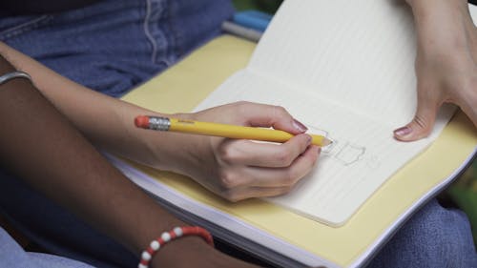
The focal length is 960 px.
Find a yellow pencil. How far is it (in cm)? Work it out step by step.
Pixel: (220, 129)
Edge pixels: (134, 121), (331, 142)
Size in the image = √((331 − 134)² + (142 − 121)²) = 198 px
True size ≈ 16.5 cm
Distance from the camera = focal length × true size / size in the image = 960 × 16.5 / 198 = 80.0 cm
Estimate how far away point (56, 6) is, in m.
1.017
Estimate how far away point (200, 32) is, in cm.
115.7
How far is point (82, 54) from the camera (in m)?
1.055
